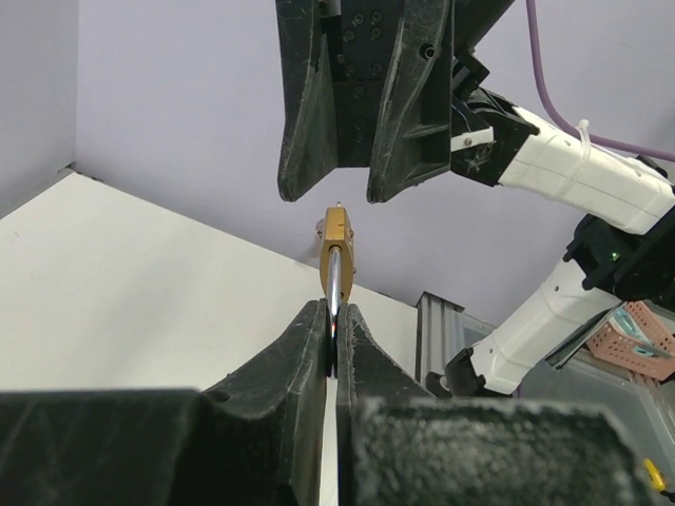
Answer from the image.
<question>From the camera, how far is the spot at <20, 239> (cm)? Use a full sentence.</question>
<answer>The range from the camera to the spot at <20, 239> is 69.4 cm.</answer>
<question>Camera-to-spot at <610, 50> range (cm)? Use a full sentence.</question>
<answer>The camera is separated from the spot at <610, 50> by 66.6 cm.</answer>
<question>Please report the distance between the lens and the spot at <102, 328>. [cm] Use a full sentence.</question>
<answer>In camera coordinates, the spot at <102, 328> has a depth of 62.7 cm.</answer>
